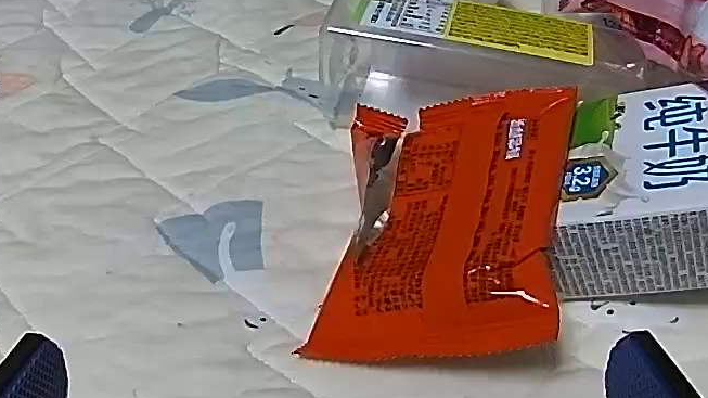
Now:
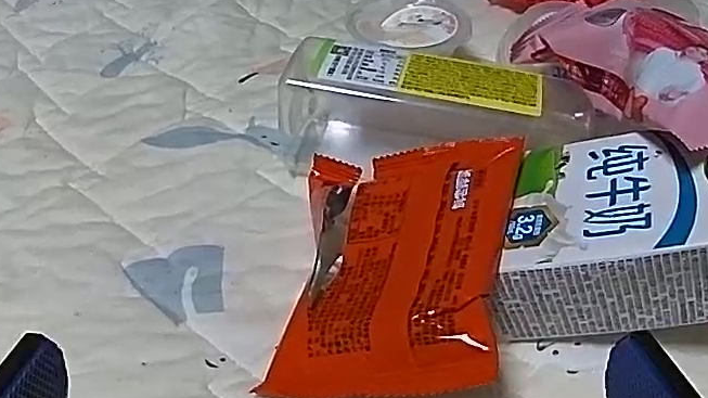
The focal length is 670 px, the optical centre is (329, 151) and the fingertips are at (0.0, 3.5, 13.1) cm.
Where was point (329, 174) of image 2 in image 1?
[373, 124]
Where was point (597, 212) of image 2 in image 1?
[657, 163]
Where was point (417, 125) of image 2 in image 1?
[464, 75]
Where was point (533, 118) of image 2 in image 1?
[586, 68]
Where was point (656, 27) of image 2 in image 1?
out of view
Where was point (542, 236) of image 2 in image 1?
[601, 188]
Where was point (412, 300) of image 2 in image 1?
[467, 255]
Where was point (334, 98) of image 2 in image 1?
[377, 46]
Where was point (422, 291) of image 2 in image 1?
[477, 245]
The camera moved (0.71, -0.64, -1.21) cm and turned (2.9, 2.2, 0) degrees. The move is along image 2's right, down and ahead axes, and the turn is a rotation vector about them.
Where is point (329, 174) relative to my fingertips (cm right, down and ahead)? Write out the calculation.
Same point in image 1: (373, 124)
Lens distortion: small
Corrected for the turn = (373, 124) rotated by (-2.9, -2.2, 0) degrees = (347, 158)
Parallax in x = 347 - 329 = 18 px
Pixels from centre = 347 - 329 = 18 px
Depth = (focal length · move right - pixels from centre · move ahead) / parallax = (670 · 0.71 - 18 · (-1.21)) / 18 = (475.7 - (-21.78)) / 18 = 497.48 / 18 = 27.6 cm
Right of the camera = (x - centre x) · depth / focal length = (329 - 329) · 27.6 / 670 = 0.0 cm
Down from the camera = (y - centre y) · depth / focal length = (174 - 151) · 27.6 / 670 = 0.9 cm
From the fingertips = (right, down, depth) - fingertips = (0.0, 0.9, 27.6) - (0.0, 3.5, 13.1) = (0.0, -2.6, 14.5) cm
Would the fingertips close on that exact spot? no
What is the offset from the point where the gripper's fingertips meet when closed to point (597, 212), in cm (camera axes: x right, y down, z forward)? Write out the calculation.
Same point in image 1: (657, 163)
Lens distortion: too large to triangulate
Depth by eye ≈ 21.0 cm
Right of the camera ≈ 9.0 cm
Down from the camera ≈ 2.0 cm
From the fingertips = (right, down, depth) - fingertips = (9.0, 2.0, 21.0) - (0.0, 3.5, 13.1) = (9.0, -1.5, 7.9) cm
Would the fingertips close on that exact spot? no
